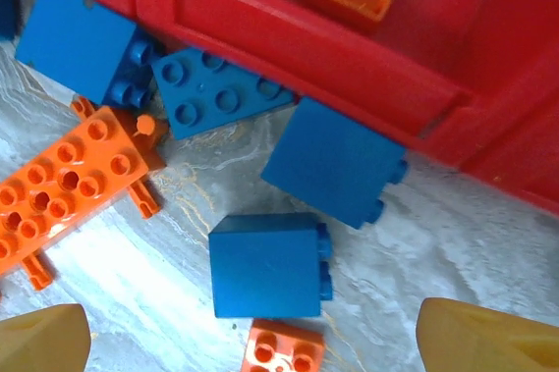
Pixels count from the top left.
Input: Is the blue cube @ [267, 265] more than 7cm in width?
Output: no
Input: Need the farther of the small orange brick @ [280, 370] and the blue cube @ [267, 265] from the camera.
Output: the small orange brick
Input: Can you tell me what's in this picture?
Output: Blue and orange toy building bricks are scattered on a grey marbled surface beside a red plastic object, with a gripper's yellowish fingertips at the bottom edge.
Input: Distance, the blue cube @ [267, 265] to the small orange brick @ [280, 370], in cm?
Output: ~5.6cm
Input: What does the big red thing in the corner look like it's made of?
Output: It looks like it's made of shiny, hard plastic.
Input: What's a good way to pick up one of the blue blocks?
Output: Grip it gently but firmly by two opposite flat sides, keeping clear of the studs.
